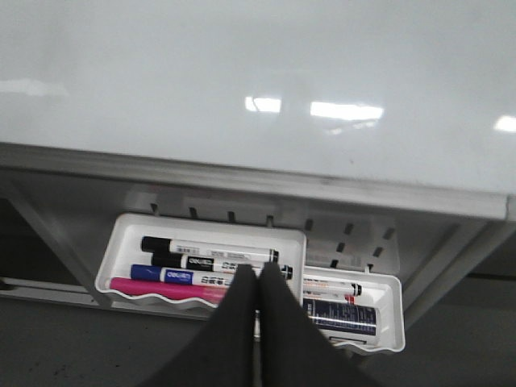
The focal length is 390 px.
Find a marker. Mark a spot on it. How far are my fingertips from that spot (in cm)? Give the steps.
Where the fingertips would meet: pixel (263, 292), depth ≈ 11.7 cm
Marker: pixel (151, 245), depth ≈ 41.4 cm
Forward = object depth - fingertip depth = 41.4 - 11.7 = 29.7 cm
Right of the fingertips ≈ -11.6 cm
Down from the fingertips ≈ 3.1 cm
Total distance = sqrt(forward^2 + right^2 + down^2) = sqrt(29.7^2 + (-11.6)^2 + 3.1^2) = 32.0 cm
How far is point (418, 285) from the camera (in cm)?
46.4
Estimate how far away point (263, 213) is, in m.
0.39
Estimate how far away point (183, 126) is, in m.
0.27
